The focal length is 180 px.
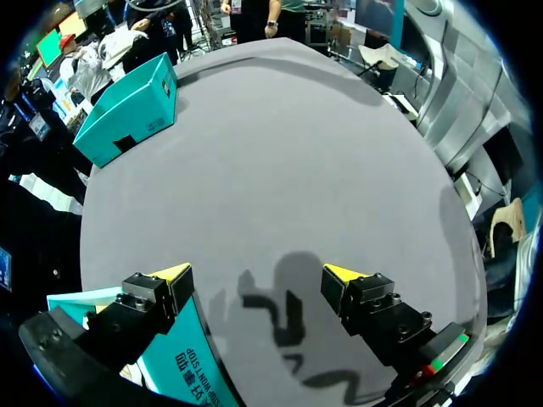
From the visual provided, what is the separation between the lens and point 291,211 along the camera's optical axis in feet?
0.900

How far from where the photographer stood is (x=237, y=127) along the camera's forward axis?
0.362 metres

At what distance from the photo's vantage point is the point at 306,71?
0.463 m

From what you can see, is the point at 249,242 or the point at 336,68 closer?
the point at 249,242

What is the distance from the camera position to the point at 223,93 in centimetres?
43.2

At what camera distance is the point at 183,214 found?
288 mm

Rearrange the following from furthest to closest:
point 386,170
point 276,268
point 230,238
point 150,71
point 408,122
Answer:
point 150,71 > point 408,122 > point 386,170 > point 230,238 > point 276,268

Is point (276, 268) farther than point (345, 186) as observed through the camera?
No

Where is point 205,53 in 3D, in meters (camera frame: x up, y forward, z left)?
(0.790, 0.663, 0.318)

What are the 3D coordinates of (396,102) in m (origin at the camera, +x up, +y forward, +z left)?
(0.581, 0.703, -0.751)

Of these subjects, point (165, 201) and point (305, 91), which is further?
point (305, 91)

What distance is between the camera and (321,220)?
0.265 meters

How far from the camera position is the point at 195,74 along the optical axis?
1.759 feet

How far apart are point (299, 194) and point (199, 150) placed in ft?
0.726

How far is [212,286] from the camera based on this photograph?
23.6 centimetres

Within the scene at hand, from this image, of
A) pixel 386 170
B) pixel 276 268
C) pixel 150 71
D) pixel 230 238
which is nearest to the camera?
pixel 276 268

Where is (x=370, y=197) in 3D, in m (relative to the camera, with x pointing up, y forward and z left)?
(0.009, 0.272, -0.179)

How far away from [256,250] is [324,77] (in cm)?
53.9

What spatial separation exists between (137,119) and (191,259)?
367 millimetres

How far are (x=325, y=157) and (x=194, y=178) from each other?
246mm

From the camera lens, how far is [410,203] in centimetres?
25.9

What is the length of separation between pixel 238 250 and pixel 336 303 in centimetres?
18.9

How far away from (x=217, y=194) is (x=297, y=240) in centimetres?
15.1
